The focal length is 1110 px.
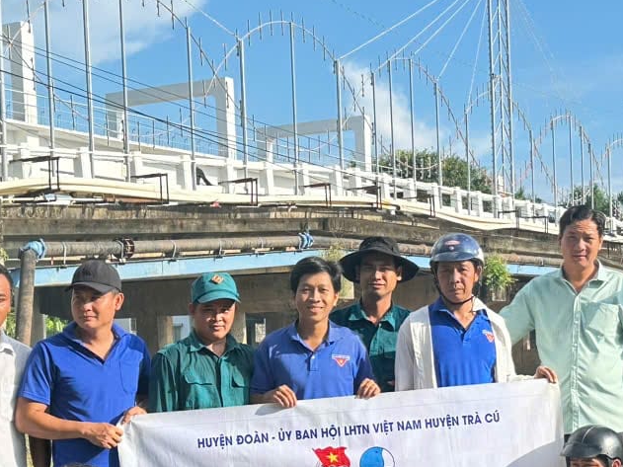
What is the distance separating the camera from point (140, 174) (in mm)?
21959

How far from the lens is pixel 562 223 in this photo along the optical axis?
16.3ft

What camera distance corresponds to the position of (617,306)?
16.3 ft

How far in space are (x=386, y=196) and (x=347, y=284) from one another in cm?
717

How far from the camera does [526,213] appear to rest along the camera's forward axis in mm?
30997

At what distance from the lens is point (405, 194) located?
28108mm

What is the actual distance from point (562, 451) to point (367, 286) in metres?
1.13

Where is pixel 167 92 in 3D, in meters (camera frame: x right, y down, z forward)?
(-5.46, -5.32, 43.04)

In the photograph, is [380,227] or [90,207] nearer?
[90,207]

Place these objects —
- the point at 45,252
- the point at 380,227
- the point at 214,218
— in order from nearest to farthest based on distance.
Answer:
1. the point at 45,252
2. the point at 214,218
3. the point at 380,227

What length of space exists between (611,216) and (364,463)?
140ft

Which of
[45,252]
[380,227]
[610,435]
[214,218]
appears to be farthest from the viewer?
[380,227]

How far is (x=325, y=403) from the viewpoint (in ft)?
15.0

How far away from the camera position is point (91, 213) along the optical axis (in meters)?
15.0

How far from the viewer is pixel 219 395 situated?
15.3 feet

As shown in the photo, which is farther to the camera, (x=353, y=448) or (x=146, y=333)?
(x=146, y=333)

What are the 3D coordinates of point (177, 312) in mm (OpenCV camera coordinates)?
(-2516, 1485, 20902)

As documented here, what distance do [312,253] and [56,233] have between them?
18.3ft

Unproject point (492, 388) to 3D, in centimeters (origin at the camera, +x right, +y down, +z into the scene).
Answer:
(75, 64, 458)

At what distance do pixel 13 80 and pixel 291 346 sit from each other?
31.7 m

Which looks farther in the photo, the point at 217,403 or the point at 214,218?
the point at 214,218

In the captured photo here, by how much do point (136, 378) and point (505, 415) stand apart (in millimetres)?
1537

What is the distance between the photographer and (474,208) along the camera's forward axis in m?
29.6
